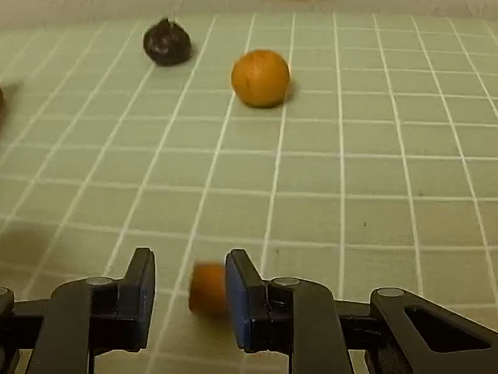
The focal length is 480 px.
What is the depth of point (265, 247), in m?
0.229
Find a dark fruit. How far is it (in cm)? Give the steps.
Location: (165, 43)
Endpoints: (150, 27), (184, 61)
Size in pixels = √((184 − 150)² + (61 − 27)²) = 48 px
Physical size ≈ 4.1 cm
Depth = focal length × physical size / size in pixels = 480 × 4.1 / 48 = 41.0 cm
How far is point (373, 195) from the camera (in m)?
0.244
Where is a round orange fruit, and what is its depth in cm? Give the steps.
Location: (261, 77)
Endpoints: (231, 78), (290, 78)
Size in pixels = 290 − 231 = 59 px
Physical size ≈ 3.9 cm
Depth = focal length × physical size / size in pixels = 480 × 3.9 / 59 = 31.7 cm
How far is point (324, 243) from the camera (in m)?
0.224
